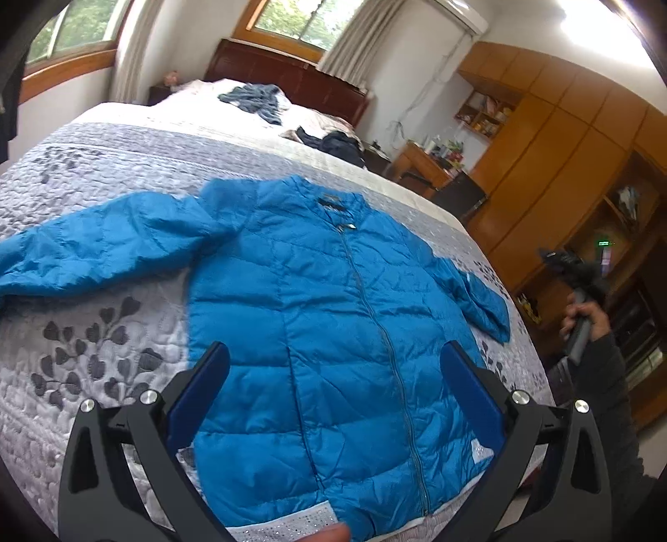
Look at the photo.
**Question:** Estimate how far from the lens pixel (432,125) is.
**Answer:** About 280.4 cm.

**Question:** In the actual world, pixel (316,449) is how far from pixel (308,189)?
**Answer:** About 45.6 cm.

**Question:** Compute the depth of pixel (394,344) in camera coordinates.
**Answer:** About 31.4 cm.

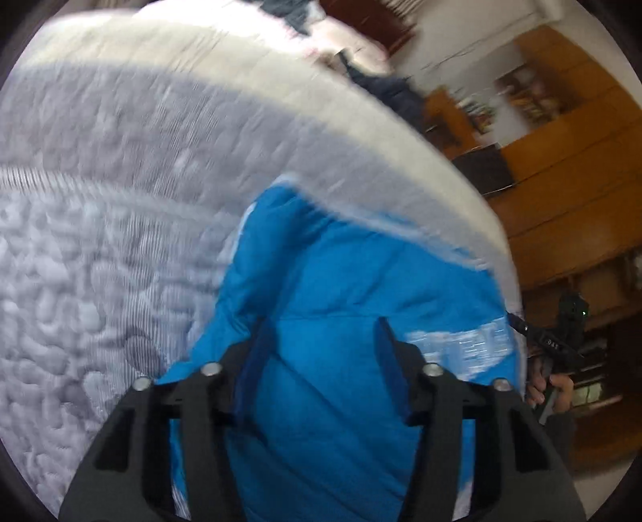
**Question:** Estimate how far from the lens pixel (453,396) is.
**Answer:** About 6.0 cm.

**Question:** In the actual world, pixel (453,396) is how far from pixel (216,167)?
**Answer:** About 17.4 cm.

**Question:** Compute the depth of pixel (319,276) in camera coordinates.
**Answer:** About 15.2 cm.

